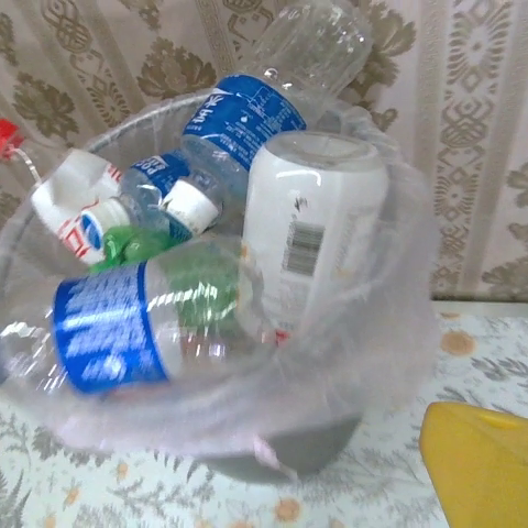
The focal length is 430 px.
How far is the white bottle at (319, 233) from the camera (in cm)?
20.7
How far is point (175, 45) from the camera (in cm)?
32.4
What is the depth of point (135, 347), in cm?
17.4
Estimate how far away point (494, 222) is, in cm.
38.5
